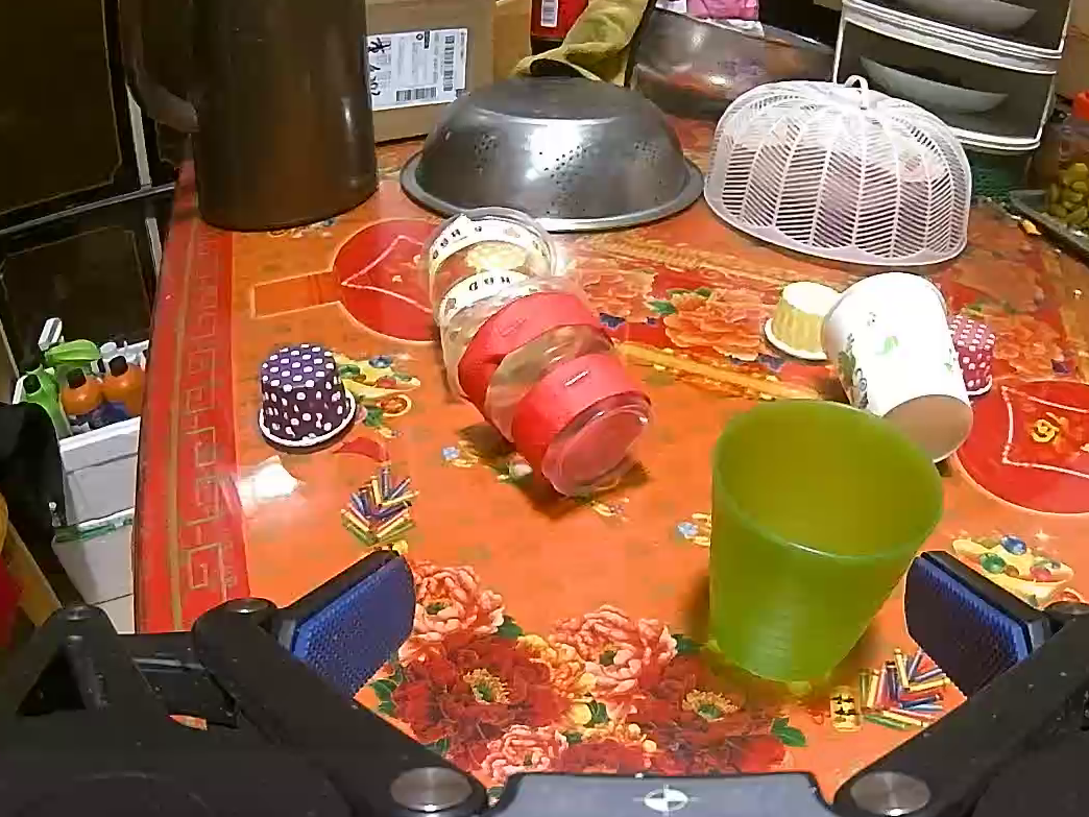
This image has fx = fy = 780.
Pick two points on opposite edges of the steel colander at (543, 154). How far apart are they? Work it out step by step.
Physical size: about 22.2 cm
Endpoints: (415, 154), (683, 154)
Size in the image = 683 - 415 = 268 px
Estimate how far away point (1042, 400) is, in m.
0.441
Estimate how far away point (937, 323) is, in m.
0.368
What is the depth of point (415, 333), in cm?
43.2
